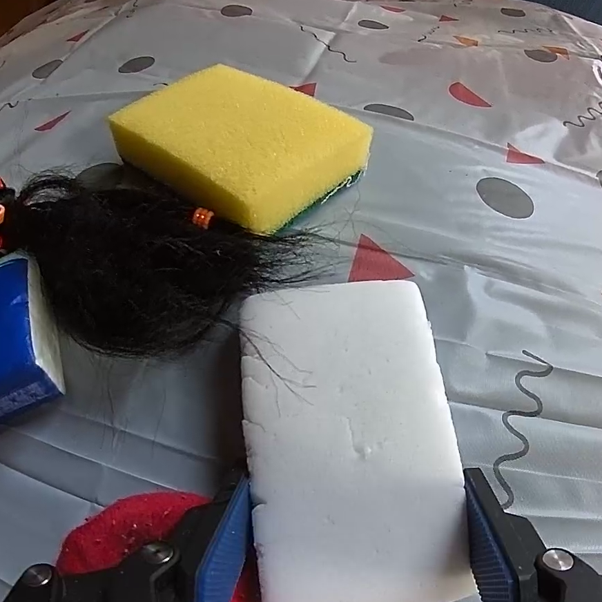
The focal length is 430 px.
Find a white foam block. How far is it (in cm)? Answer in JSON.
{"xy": [351, 440], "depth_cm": 10.8}
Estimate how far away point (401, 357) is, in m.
0.12
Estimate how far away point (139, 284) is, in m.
0.12
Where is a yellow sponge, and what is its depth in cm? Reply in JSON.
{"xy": [250, 147], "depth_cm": 14.0}
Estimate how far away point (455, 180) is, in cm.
19.2
